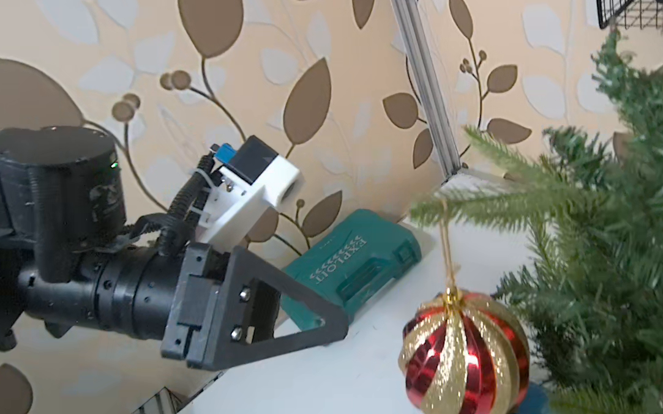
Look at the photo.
How far does the camera sit from the spot at <662, 389>?
(a) 0.047 m (b) 0.181 m (c) 0.092 m
b
I want to know how far the spot at <33, 180> is from the camera.
(a) 0.855 m (b) 0.251 m (c) 0.463 m (d) 0.136 m
b
How far is the spot at <138, 157> from me, looking through this camera?
(a) 1.281 m (b) 2.450 m (c) 0.670 m
c
What distance is the spot at <395, 293> from the camera at?
(a) 0.706 m (b) 0.356 m
a
